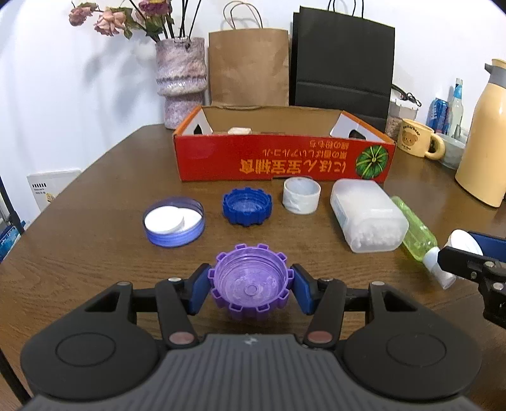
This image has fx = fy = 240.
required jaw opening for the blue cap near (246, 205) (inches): 2.1
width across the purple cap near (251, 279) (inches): 1.9
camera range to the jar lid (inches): 9.1
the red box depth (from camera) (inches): 12.7
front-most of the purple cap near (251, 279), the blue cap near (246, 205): purple cap
